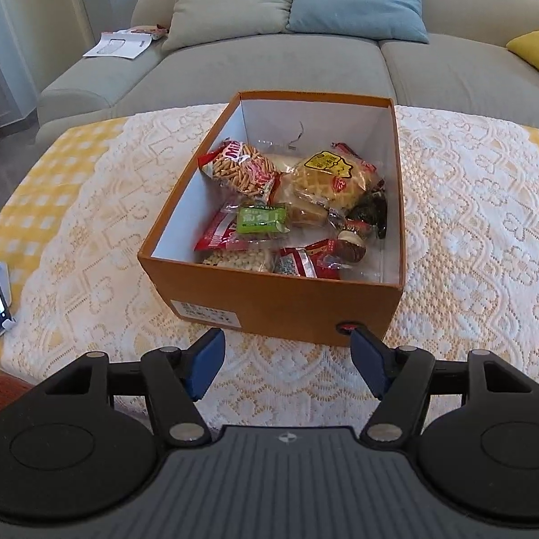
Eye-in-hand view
Please, the length of the green packet? -> It measures roughly 5.0 cm.
How far does the camera sit from the green packet? -> About 33.5 cm.
camera to the orange box distance pls -> That's 26.9 cm.
